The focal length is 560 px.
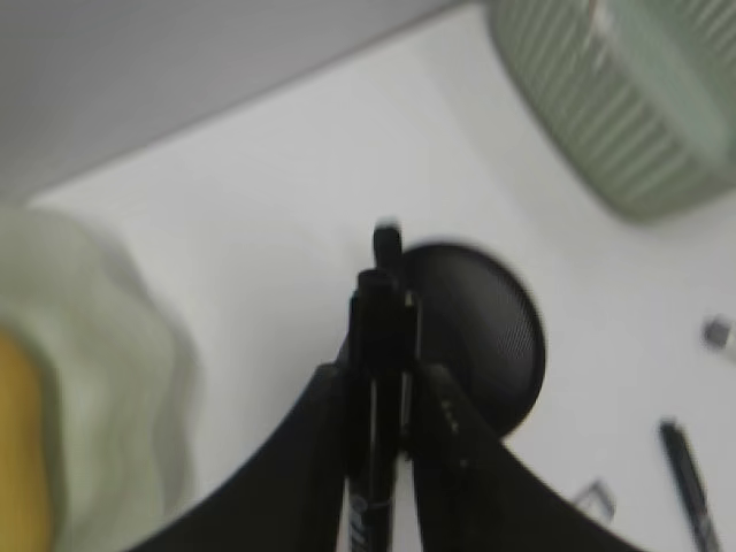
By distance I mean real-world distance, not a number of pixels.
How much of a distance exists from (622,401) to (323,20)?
1.021 feet

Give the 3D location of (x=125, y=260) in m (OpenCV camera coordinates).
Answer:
(-0.146, 0.001, 0.335)

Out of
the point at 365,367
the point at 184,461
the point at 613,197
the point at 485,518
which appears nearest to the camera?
the point at 485,518

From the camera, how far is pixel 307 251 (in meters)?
0.354

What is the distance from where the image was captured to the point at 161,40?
1.051 ft

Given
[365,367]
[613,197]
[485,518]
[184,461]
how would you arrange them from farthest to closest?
[613,197] → [184,461] → [365,367] → [485,518]

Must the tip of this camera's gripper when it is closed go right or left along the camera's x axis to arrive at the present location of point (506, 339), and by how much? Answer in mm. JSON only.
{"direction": "right", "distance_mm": 71}

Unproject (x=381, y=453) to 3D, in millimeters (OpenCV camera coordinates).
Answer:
(2, 41, 120)

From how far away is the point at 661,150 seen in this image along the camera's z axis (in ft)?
1.103

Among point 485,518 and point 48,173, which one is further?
point 48,173

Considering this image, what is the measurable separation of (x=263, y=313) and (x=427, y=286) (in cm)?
10.0

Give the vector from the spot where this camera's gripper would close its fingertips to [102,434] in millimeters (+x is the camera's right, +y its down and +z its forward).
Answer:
(-127, 48, 143)

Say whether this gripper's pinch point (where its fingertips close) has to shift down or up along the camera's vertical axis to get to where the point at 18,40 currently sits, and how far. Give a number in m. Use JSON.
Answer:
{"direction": "up", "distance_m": 0.139}

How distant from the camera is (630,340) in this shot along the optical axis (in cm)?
36.3

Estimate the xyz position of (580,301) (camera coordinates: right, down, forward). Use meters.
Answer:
(0.134, 0.028, 0.368)

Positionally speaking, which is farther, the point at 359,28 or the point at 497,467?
the point at 359,28

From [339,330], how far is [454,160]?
0.477 ft

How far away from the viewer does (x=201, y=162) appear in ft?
1.205

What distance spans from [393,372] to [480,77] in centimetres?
34.6

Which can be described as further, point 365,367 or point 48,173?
point 48,173

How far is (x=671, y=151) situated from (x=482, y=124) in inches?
4.87

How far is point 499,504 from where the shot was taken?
7.0cm

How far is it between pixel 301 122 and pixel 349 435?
30.8 cm

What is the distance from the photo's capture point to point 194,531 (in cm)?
6.4

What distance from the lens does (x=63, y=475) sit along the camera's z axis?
256mm

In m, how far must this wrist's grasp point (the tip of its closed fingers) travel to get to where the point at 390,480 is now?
0.016

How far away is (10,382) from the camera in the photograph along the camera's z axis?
0.831 ft
